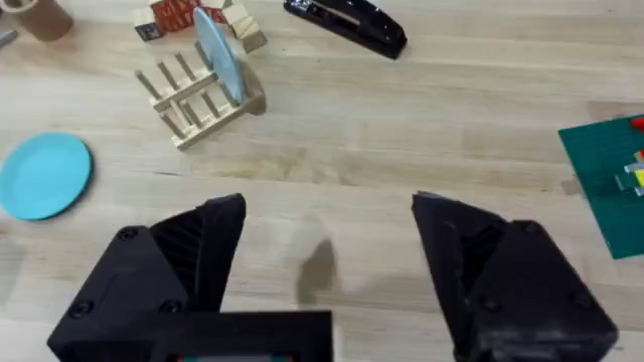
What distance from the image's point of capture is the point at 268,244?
1.400 feet

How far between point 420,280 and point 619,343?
210 mm

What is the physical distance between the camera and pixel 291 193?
0.446m

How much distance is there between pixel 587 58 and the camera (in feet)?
1.617

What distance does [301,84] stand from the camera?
1.624 ft

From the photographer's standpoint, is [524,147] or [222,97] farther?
[222,97]

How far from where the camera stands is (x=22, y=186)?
0.456 meters

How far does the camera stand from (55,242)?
436 mm

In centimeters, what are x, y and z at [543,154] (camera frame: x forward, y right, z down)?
(45.0, 26.6, -2.6)

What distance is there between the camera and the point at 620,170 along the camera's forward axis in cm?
43.7

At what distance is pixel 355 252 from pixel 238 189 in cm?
16.0

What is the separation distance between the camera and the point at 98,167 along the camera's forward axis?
0.466m

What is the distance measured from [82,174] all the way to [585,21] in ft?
2.302

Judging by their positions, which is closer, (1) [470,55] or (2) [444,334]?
(2) [444,334]

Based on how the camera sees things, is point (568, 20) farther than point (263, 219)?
Yes

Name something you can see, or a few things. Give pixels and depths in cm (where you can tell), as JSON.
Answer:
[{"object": "black stapler", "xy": [346, 23], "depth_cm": 50.5}, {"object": "rack", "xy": [196, 91]}, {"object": "green mat", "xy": [604, 181], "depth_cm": 43.4}]

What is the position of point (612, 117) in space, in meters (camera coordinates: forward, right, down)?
(0.463, 0.361, -0.074)

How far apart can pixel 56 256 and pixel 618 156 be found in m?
0.679
